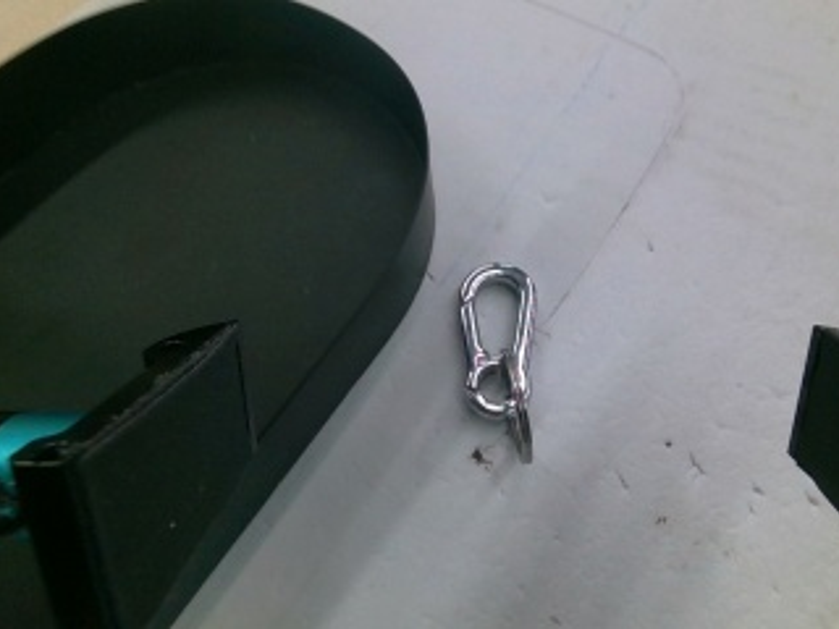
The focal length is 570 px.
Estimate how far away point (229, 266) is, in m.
0.18
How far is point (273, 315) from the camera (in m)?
0.17
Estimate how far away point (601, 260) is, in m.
0.18
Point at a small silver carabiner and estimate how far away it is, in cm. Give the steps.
Location: (507, 360)
Edges: (468, 362), (528, 362)
Size in pixels = 528 - 468 = 60 px
Actual size ≈ 1.8 cm
Depth = focal length · actual size / size in pixels = 570 · 1.8 / 60 = 17.1 cm
